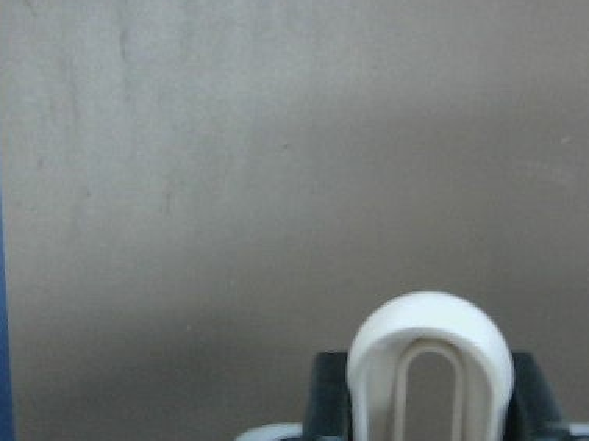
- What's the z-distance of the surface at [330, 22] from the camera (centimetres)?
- 22.1 centimetres or so.
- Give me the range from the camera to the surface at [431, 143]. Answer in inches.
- The depth is 8.6 inches.
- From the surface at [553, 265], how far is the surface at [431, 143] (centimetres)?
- It comes to 5.3 centimetres.
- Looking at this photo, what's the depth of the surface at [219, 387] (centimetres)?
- That's 23.7 centimetres.
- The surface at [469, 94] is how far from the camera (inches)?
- 8.5 inches from the camera.
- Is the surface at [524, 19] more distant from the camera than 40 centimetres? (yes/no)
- no
